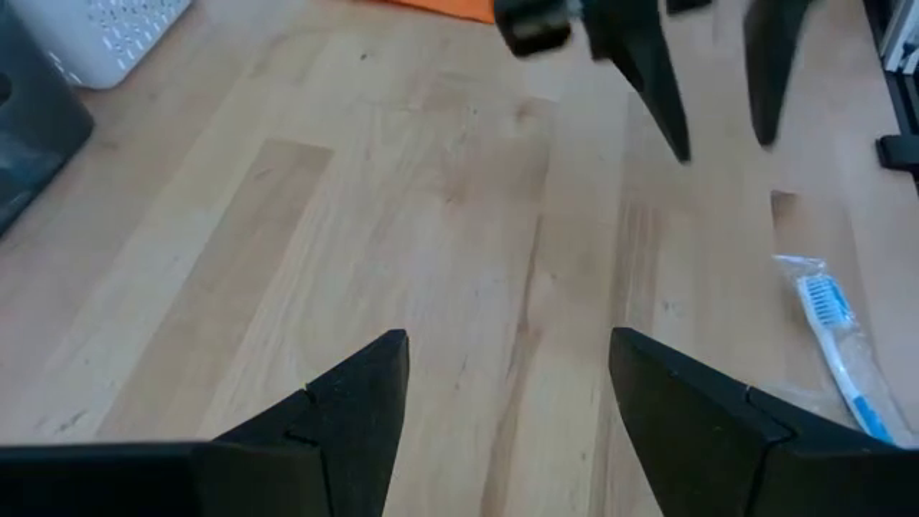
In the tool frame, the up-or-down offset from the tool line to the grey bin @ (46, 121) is 41 mm up.
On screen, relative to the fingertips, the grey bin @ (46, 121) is higher.
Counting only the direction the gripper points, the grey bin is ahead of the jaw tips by 193 mm.
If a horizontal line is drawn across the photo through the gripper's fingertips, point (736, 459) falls below it.
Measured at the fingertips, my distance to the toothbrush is 228 mm.
